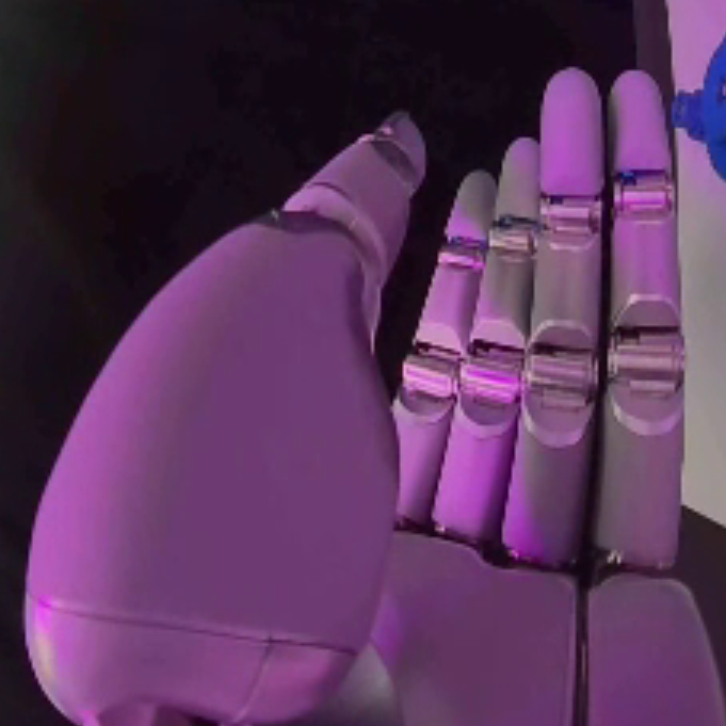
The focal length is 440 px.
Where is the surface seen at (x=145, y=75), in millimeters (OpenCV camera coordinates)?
(-400, -411, 666)

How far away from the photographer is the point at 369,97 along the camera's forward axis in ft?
1.902

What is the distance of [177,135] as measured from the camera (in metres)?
0.644

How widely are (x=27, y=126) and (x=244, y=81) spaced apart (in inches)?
22.26

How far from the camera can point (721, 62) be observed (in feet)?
0.432

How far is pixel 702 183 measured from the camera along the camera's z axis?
0.174 meters

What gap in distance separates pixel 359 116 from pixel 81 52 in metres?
0.651

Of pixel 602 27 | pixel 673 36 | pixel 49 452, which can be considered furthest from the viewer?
pixel 49 452

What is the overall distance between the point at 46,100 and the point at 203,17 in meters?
0.413

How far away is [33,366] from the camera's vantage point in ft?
2.264

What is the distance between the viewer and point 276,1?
0.618m

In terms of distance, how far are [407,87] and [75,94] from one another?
0.680m

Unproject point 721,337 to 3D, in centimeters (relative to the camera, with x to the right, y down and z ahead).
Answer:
(15.7, -0.3, 15.7)

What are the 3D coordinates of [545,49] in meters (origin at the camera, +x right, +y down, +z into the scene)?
(0.269, -0.352, 0.532)

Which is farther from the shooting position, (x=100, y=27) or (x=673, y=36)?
(x=100, y=27)

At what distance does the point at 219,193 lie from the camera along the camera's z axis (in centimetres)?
62.3

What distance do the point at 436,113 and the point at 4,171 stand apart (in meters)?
0.925

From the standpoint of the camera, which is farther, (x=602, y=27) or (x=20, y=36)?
(x=20, y=36)

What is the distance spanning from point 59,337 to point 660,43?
883 mm

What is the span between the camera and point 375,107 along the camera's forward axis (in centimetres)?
57.7

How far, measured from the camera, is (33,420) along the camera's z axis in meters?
0.686

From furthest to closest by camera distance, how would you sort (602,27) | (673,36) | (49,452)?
1. (49,452)
2. (602,27)
3. (673,36)

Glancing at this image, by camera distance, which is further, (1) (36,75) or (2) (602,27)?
(1) (36,75)
